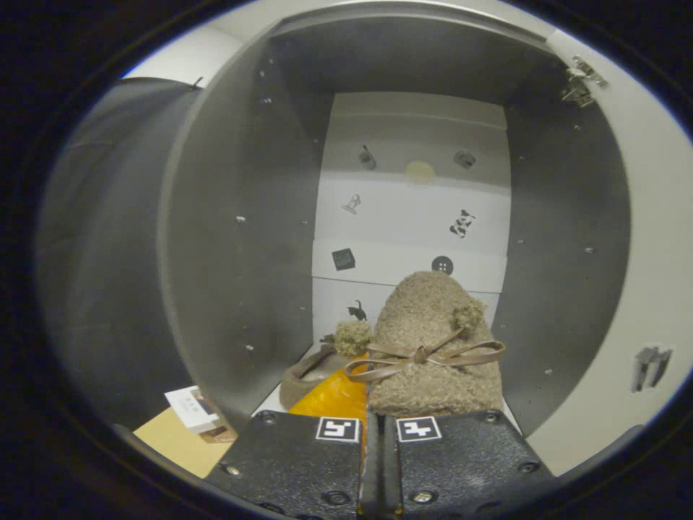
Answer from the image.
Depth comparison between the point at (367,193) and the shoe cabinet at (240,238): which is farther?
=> the point at (367,193)
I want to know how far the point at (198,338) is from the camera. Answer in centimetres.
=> Roughly 17.1 centimetres.
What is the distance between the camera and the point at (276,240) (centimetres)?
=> The point at (276,240) sits about 30.7 centimetres away.
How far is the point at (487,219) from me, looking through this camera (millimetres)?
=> I'd estimate 358 millimetres.
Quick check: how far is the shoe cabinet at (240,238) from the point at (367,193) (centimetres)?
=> roughly 25.2 centimetres
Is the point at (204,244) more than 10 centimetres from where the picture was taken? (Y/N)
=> Y.
